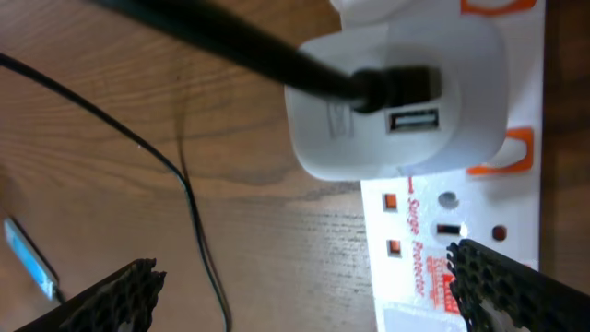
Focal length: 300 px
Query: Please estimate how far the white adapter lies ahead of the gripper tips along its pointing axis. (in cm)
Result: 0.6 centimeters
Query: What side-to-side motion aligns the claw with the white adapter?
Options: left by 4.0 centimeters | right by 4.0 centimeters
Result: right by 4.0 centimeters
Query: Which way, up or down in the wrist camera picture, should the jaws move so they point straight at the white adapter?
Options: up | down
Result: up
